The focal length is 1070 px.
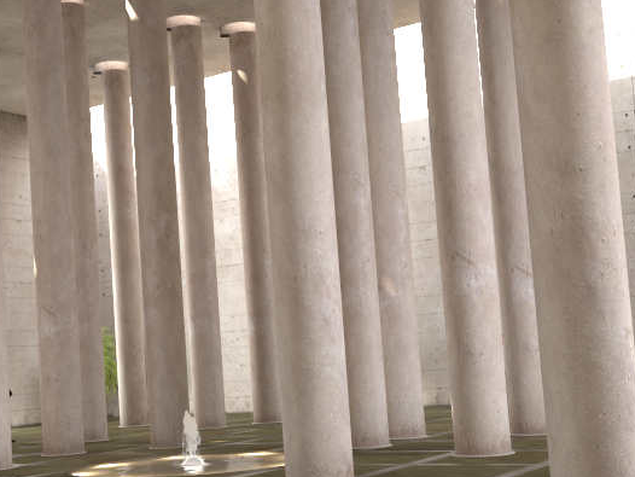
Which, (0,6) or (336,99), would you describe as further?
(0,6)

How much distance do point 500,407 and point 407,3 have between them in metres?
15.2

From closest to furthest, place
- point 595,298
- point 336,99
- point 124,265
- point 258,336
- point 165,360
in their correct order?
point 595,298 < point 336,99 < point 165,360 < point 258,336 < point 124,265

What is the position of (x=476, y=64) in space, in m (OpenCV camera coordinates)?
(2.31, -2.54, 16.04)

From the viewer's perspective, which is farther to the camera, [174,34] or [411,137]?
[411,137]

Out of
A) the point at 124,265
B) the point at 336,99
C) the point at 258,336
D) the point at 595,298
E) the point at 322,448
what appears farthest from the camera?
the point at 124,265

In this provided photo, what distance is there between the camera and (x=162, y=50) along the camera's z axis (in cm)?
2142

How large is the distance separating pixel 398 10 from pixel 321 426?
18350mm

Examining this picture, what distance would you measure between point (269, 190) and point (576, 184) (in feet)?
14.1

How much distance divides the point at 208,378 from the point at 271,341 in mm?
2049

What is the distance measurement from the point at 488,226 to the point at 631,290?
13467 mm

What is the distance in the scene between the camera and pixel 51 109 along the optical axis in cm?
2098

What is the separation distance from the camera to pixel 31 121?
68.8 feet

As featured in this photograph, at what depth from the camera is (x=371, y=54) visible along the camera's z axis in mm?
20160

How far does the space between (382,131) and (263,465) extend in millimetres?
7078

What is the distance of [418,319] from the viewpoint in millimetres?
30889

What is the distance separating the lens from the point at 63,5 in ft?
82.3

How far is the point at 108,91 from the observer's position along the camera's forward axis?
30808mm

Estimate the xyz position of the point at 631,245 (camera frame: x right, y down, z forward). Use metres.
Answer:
(7.98, 0.20, 27.99)

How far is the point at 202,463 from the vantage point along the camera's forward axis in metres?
16.5

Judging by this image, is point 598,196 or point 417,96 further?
point 417,96

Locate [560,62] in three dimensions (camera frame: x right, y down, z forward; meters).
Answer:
(2.10, -1.52, 9.54)

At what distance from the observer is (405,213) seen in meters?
20.0
